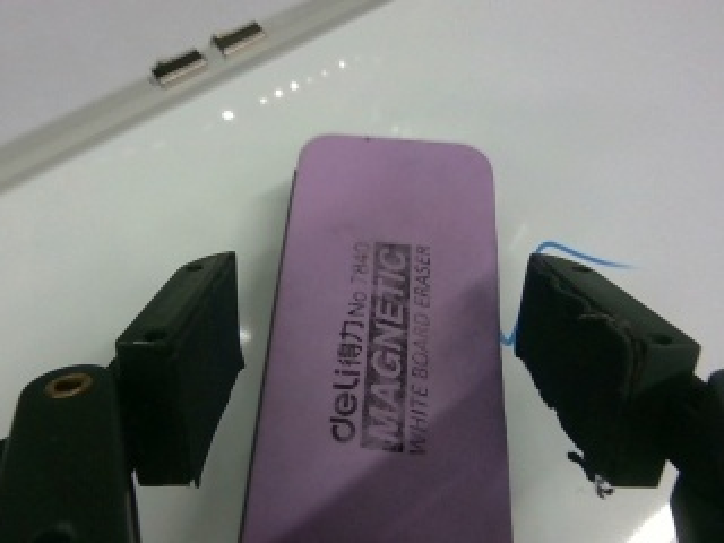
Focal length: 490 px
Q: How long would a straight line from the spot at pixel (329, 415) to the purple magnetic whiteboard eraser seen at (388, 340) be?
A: 1.8 cm
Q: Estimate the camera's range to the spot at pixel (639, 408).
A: 6.8 cm
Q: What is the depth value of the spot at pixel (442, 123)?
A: 17.2 cm
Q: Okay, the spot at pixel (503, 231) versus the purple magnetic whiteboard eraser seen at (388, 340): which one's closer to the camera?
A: the purple magnetic whiteboard eraser seen at (388, 340)
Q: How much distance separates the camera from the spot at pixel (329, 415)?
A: 8.7 cm
